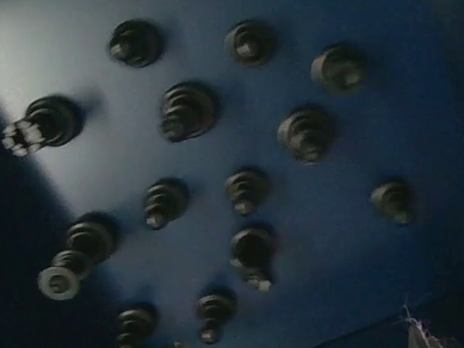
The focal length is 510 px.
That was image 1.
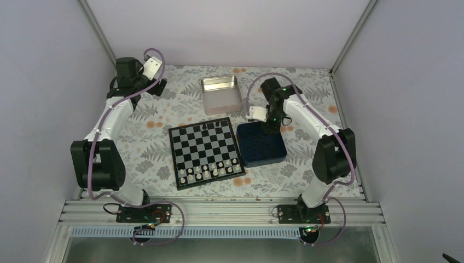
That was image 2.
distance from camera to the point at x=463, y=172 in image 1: 19.0 cm
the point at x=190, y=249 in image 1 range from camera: 20.8 cm
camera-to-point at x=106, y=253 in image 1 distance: 20.2 cm
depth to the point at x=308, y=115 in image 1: 18.4 cm
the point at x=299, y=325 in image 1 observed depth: 21.5 cm
